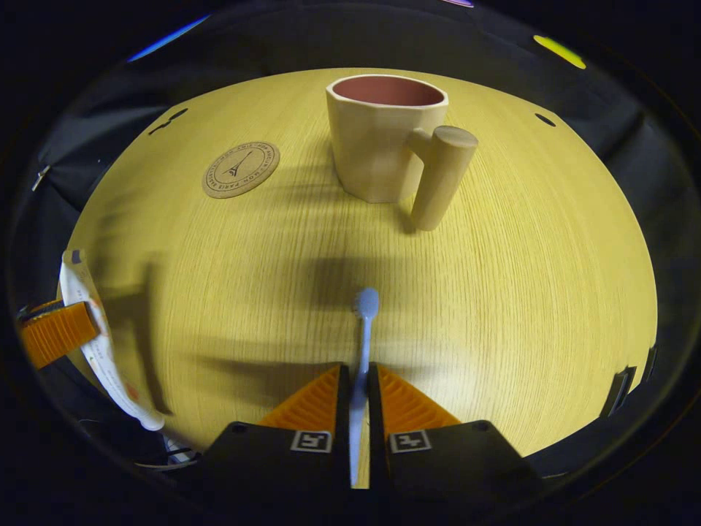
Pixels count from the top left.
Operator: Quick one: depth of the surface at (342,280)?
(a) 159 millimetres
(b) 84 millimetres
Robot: (a) 159 millimetres
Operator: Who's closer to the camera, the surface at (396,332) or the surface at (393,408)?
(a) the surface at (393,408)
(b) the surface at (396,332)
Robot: (a) the surface at (393,408)
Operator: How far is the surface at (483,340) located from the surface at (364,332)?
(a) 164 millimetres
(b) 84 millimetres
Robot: (b) 84 millimetres
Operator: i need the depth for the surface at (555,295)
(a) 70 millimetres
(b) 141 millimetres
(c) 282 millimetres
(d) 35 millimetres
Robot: (b) 141 millimetres
